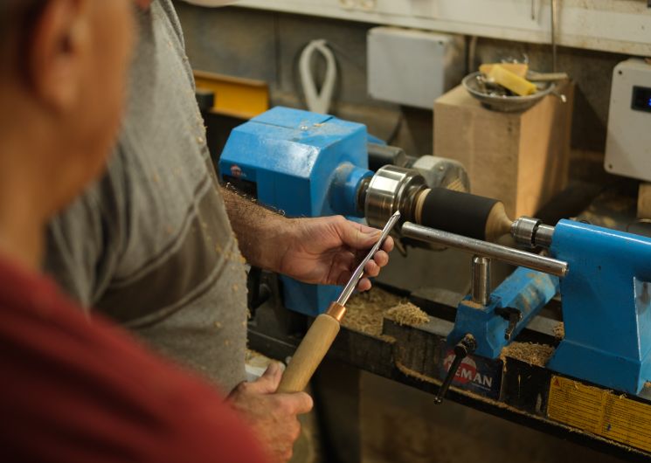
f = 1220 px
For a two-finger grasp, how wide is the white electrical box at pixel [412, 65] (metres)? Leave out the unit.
0.204
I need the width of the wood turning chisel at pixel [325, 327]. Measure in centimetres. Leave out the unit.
3.3
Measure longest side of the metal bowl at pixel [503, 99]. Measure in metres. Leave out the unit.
0.167
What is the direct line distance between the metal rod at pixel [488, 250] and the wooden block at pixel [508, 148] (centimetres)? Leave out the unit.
61.6
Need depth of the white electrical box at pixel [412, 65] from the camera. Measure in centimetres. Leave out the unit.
258.8
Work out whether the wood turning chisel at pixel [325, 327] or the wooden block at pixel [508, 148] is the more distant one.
wooden block
